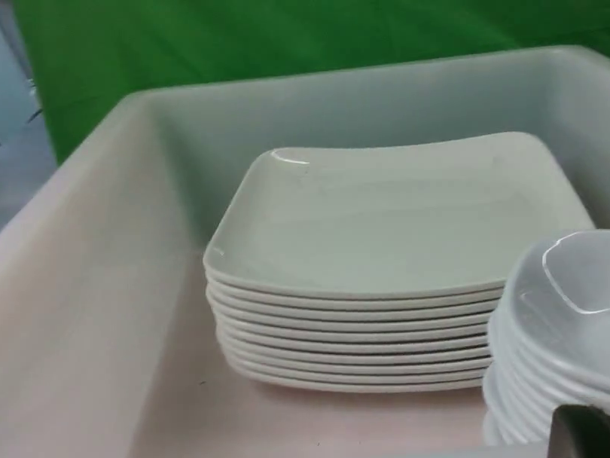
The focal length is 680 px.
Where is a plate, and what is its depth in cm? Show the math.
Location: (387, 223)
Edge pixels: (215, 232), (582, 206)
Apparent size = sqrt((582 - 215)^2 + (232 - 206)^2) = 368 px
Real size: about 23.5 cm
Depth = focal length * real size / apparent size = 680 * 23.5 / 368 = 43.4 cm
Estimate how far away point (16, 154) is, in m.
0.883
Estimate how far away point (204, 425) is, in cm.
40.0
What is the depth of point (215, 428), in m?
0.396
